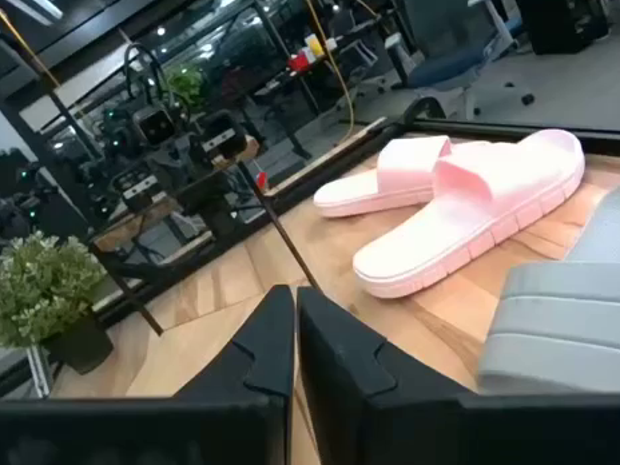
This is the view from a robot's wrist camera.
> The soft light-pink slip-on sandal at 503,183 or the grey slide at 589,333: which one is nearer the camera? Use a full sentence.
Of the soft light-pink slip-on sandal at 503,183 and the grey slide at 589,333, the camera is closer to the grey slide.
